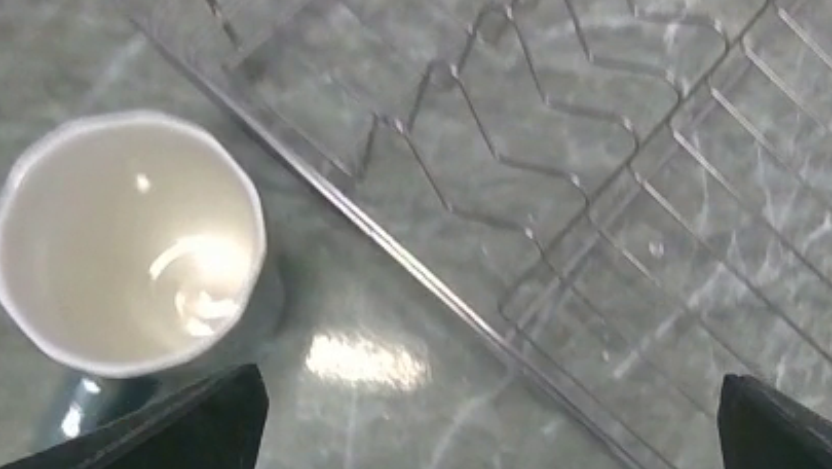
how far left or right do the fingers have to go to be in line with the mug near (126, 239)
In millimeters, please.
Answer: left: 147 mm
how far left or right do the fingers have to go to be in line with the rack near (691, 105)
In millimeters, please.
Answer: right: 91 mm
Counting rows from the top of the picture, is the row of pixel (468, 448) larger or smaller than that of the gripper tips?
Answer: larger
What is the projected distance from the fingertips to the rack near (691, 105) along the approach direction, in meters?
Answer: 0.261 m
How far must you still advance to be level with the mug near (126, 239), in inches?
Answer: 5.0 in
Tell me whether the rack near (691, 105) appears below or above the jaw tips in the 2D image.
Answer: above
